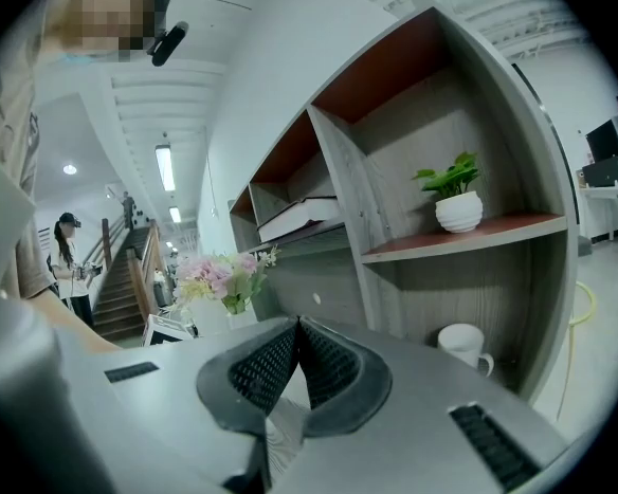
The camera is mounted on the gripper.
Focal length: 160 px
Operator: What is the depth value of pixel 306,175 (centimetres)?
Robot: 44.6 cm
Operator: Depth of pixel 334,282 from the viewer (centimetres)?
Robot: 46.4 cm
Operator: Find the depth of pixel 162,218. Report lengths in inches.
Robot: 100.1 in
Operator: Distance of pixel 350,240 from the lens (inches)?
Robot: 9.0 in
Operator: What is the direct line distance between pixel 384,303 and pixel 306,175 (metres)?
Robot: 0.388 m
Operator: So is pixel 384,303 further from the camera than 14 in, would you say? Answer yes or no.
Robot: No
